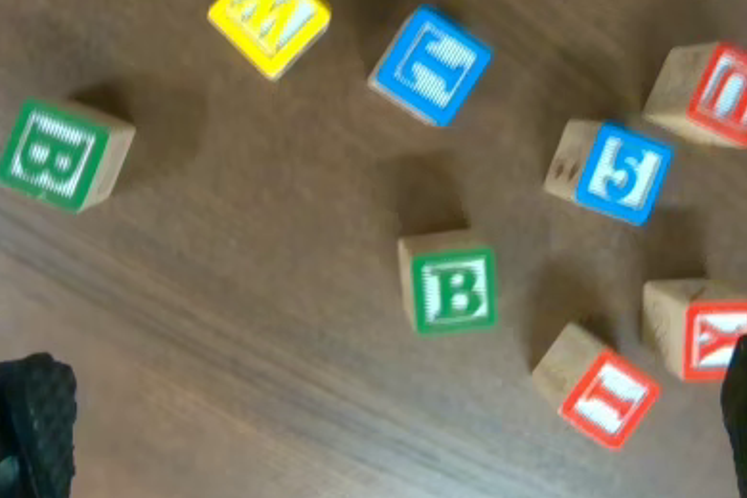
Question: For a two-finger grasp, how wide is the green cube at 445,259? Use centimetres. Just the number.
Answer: 3.4

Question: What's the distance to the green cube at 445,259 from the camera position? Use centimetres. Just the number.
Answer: 22.1

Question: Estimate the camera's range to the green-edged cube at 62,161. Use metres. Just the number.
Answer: 0.204

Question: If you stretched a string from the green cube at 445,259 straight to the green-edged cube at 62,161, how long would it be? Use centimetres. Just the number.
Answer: 13.3

